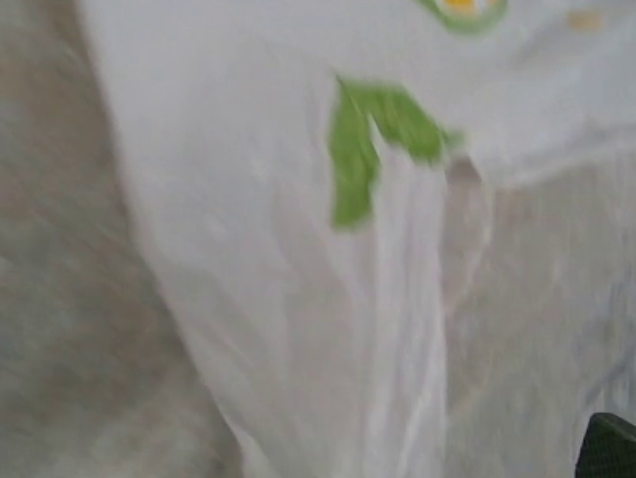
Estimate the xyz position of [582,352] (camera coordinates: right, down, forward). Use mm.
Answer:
(105, 45, 254)

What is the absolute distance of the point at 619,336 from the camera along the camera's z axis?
266 mm

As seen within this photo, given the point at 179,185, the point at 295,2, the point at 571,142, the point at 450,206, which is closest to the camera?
the point at 179,185

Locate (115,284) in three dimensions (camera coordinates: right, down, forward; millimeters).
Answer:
(-55, 12, 166)

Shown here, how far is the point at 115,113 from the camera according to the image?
0.128 meters

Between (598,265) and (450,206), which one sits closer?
(450,206)

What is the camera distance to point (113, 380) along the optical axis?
0.531ft

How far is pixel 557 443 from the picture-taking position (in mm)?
239

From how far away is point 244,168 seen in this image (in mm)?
141

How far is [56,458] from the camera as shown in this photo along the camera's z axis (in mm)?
152

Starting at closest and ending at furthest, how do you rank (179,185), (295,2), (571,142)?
(179,185) → (295,2) → (571,142)

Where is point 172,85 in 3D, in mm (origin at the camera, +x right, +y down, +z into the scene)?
(-32, -34, 137)

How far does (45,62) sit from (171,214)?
69 millimetres

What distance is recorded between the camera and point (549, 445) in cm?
23.7

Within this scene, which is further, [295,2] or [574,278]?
[574,278]

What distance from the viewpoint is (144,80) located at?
0.134m

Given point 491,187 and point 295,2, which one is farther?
point 491,187

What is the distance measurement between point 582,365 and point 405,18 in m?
0.155

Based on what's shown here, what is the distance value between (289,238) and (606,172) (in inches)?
7.58

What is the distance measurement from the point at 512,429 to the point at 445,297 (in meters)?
0.055

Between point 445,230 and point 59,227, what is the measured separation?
0.432ft

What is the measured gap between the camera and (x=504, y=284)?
238mm
